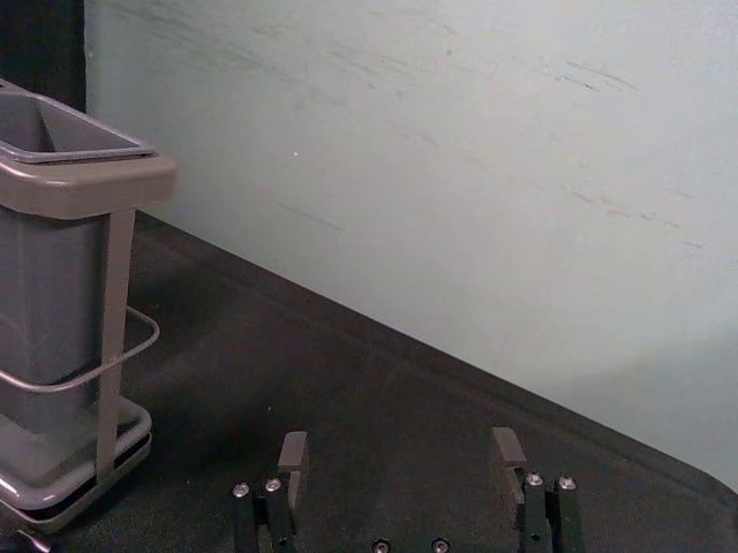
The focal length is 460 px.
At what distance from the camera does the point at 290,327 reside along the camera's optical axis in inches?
15.12

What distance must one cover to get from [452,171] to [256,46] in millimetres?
353

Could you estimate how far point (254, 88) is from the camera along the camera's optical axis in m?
0.710

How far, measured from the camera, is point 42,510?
0.199 m

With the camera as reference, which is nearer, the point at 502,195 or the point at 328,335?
the point at 328,335

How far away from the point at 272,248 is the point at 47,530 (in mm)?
627

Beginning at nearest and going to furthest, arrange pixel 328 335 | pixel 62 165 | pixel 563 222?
pixel 62 165 < pixel 328 335 < pixel 563 222

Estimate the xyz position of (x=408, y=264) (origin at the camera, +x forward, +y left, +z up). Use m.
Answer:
(0.733, -0.065, 0.021)

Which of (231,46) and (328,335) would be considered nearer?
(328,335)

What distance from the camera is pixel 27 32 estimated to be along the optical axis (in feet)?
2.329

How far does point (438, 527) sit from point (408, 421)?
0.259ft

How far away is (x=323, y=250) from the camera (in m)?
0.773

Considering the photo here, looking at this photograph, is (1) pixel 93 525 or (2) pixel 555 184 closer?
(1) pixel 93 525

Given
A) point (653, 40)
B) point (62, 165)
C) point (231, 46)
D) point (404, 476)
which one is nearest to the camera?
point (62, 165)

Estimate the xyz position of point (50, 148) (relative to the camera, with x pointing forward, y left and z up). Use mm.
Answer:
(185, 131, 53)

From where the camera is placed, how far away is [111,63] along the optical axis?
774 millimetres

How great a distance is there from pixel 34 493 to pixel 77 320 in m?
0.087

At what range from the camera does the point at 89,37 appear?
76.8 centimetres

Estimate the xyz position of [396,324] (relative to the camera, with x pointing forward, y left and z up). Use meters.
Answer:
(0.779, -0.048, -0.080)

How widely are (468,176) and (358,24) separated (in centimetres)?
26.4

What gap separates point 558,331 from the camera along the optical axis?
693 millimetres

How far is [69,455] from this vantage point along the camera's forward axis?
0.672 ft

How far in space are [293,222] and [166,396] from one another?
1.684ft
